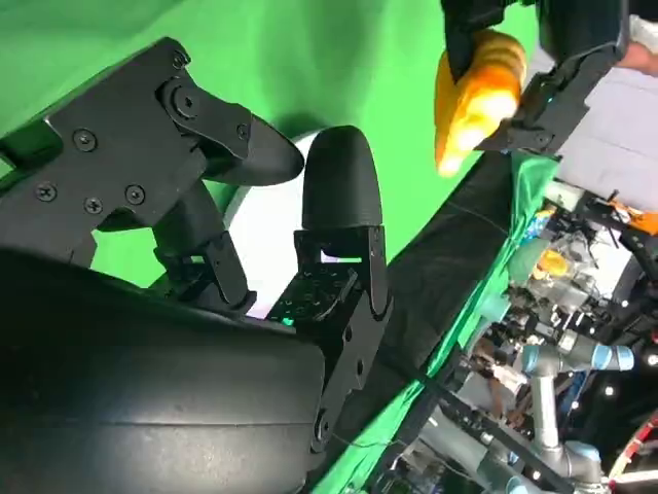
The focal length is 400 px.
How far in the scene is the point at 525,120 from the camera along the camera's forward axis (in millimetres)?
234

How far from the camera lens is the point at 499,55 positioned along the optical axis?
22.6 cm

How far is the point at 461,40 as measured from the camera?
0.754ft
